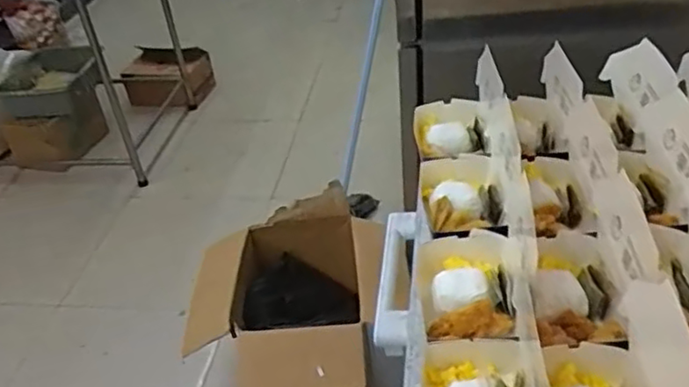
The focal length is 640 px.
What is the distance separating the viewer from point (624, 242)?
797 mm

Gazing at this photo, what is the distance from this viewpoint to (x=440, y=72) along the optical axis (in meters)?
1.665

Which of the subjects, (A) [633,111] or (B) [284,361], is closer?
(A) [633,111]

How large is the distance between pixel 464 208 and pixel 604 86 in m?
0.414

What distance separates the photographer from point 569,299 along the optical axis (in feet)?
2.715

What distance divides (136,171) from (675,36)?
2.045 m

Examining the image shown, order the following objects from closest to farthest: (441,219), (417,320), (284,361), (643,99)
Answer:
(417,320)
(441,219)
(643,99)
(284,361)

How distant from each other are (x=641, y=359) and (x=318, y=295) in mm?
1150

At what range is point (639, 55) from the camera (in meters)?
1.119

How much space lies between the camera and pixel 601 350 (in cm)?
73.6

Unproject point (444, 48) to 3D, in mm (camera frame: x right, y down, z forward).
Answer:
(253, -366, 1621)

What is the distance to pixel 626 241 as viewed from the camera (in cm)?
79.3

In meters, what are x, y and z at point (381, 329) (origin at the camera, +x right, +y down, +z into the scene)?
(0.053, 0.193, 0.911)

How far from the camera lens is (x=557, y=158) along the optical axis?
1051 millimetres

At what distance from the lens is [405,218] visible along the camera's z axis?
43.45 inches

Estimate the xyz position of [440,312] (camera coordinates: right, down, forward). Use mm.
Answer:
(128, 159, 854)

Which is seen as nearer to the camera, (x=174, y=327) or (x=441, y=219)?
(x=441, y=219)

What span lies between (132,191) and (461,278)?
6.866 feet

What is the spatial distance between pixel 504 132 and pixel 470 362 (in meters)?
0.399

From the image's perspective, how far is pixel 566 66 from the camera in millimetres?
1112

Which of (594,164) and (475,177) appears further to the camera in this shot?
(475,177)

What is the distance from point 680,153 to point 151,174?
2179mm

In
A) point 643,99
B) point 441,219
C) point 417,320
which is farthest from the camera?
point 643,99
